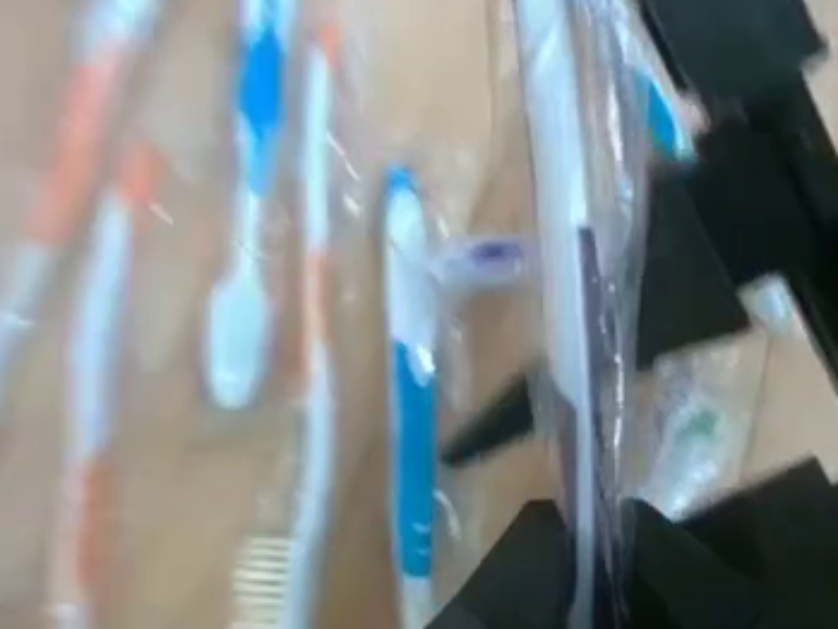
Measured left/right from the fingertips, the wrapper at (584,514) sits 3 mm to the left.
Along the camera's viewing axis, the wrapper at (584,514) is 95 mm out.
